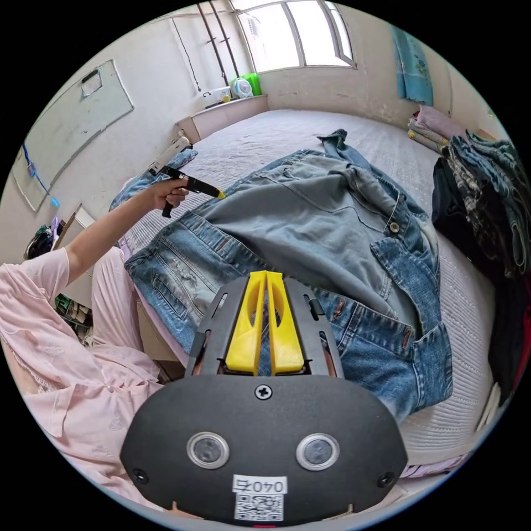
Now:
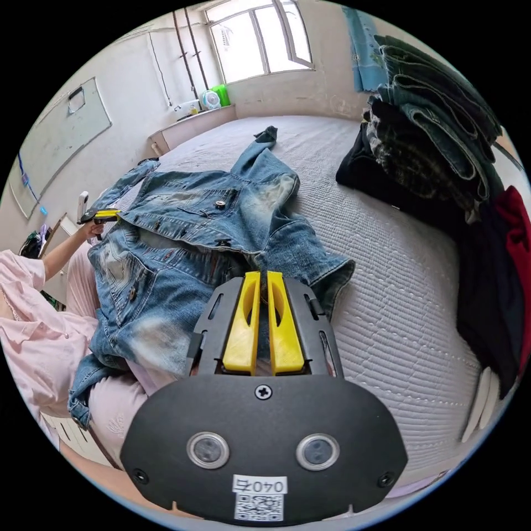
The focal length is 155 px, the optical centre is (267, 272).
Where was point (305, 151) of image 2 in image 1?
[386, 171]
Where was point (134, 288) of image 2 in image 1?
hidden
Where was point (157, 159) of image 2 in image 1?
[191, 147]
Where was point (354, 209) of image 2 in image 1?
[449, 261]
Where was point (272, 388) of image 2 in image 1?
on the gripper
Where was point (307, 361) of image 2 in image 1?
on the gripper
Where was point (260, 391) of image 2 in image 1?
on the gripper
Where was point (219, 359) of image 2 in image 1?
on the gripper
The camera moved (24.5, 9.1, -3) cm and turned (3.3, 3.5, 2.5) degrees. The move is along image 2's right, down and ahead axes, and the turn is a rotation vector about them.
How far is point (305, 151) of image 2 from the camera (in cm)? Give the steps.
Same point in image 1: (386, 171)
Lens distortion: too large to triangulate
Depth by eye ≈ 45.6 cm
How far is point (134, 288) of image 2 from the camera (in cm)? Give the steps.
Same point in image 1: hidden, so can't triangulate
Depth by eye ≈ 19.5 cm
